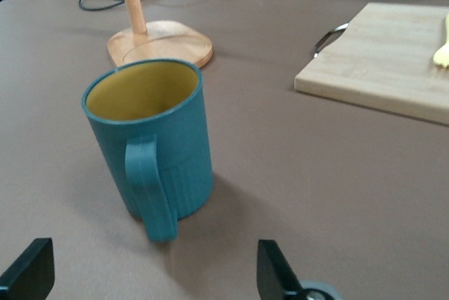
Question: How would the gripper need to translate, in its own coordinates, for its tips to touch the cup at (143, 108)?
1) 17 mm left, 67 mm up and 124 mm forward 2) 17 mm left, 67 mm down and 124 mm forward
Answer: 1) 17 mm left, 67 mm up and 124 mm forward

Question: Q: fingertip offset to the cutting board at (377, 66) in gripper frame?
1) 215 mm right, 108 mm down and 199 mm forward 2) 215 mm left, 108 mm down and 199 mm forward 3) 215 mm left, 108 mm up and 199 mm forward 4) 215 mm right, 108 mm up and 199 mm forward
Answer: 4) 215 mm right, 108 mm up and 199 mm forward

